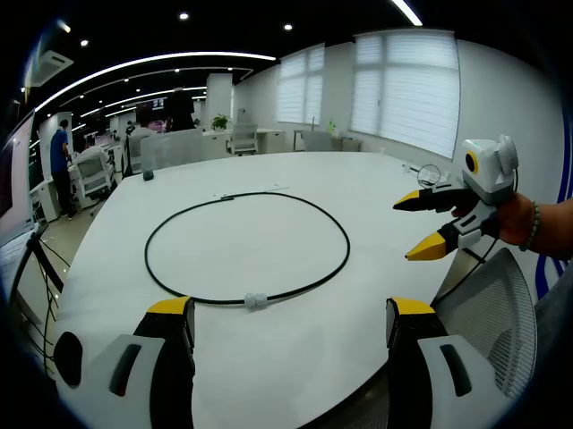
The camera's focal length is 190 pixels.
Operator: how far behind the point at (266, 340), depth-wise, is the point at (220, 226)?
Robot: 23 centimetres
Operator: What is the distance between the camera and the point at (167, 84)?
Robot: 393 centimetres
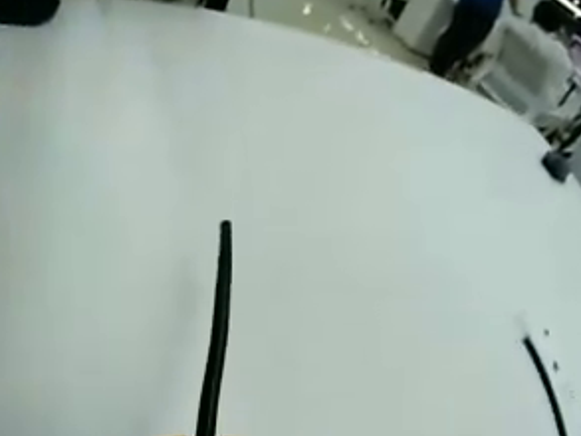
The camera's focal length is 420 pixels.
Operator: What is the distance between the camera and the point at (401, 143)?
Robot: 45 centimetres
